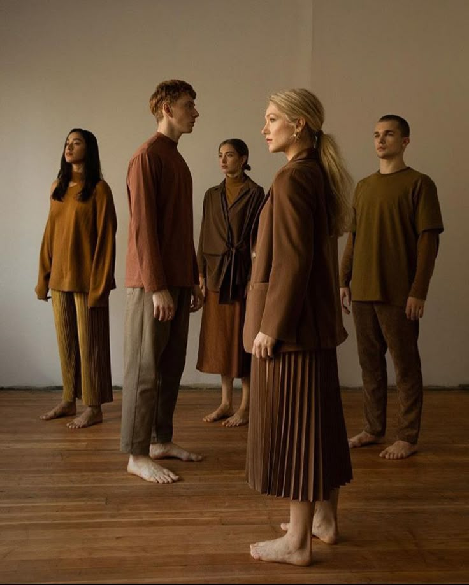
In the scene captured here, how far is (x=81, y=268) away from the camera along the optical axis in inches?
148

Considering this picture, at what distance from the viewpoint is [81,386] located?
380cm

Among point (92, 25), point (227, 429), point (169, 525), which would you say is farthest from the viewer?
point (92, 25)

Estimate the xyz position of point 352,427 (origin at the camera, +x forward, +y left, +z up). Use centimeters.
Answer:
(375, -63, -72)

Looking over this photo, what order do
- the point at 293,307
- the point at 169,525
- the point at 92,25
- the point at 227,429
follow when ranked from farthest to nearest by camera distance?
the point at 92,25 > the point at 227,429 > the point at 169,525 > the point at 293,307

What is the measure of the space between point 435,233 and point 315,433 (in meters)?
1.49

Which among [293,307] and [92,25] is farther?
[92,25]

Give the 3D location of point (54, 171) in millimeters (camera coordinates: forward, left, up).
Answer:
(4680, 1195, 804)

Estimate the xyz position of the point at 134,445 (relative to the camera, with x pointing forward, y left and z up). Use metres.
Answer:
(2.87, 0.41, -0.62)

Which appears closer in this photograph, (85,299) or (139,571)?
(139,571)

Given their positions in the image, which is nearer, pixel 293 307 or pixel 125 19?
pixel 293 307

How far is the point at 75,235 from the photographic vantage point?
3746mm

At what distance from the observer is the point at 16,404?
4246 mm

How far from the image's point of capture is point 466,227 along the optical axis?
4828 mm

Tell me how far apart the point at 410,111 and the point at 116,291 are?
2.32 metres

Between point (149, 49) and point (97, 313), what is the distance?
1.97 metres

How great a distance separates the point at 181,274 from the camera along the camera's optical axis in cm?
289

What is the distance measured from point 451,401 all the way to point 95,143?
8.78 feet

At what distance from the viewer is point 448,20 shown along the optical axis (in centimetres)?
469

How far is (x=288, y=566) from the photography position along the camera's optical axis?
209 cm

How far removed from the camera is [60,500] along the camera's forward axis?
8.54ft

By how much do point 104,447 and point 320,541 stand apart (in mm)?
1371

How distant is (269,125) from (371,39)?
9.61 ft
